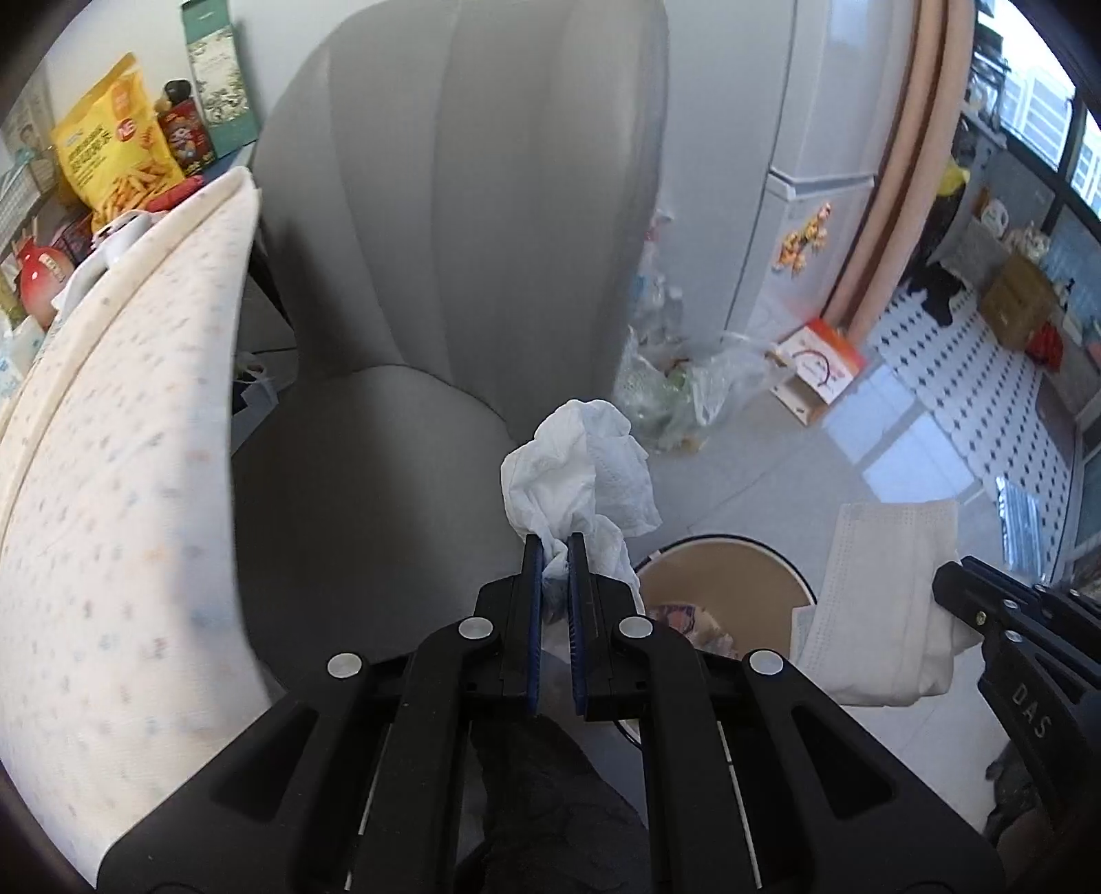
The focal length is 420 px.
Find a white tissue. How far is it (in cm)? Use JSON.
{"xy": [579, 476], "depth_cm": 13.5}
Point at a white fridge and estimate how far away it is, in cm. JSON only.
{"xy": [777, 137], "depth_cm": 48.4}
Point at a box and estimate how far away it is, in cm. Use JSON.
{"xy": [827, 364], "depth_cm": 91.6}
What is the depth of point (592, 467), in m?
0.135
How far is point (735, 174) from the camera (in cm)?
60.9
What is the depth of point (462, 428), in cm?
47.0
